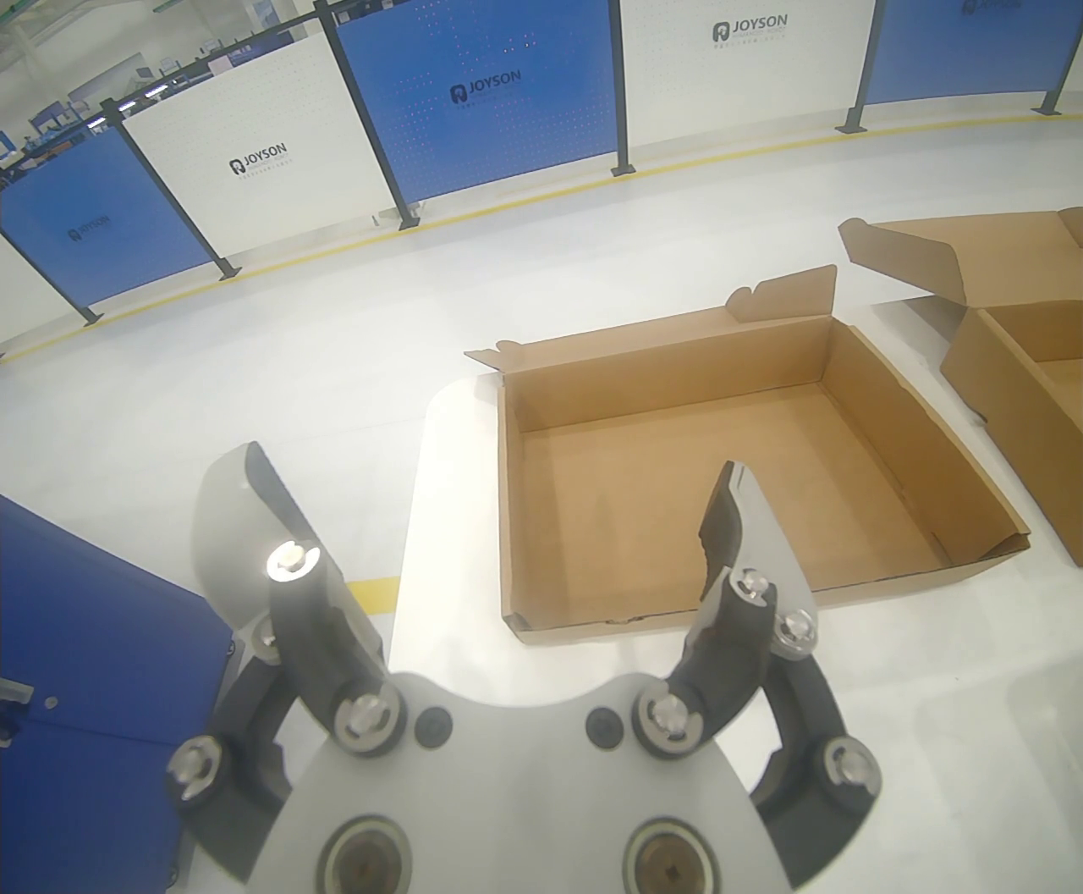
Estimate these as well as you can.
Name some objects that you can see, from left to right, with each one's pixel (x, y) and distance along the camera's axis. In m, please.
1. white partition panel: [274, 146], 2.356 m
2. blue partition panel: [457, 94], 2.217 m
3. open cardboard box: [615, 444], 0.390 m
4. white partition panel: [692, 67], 2.133 m

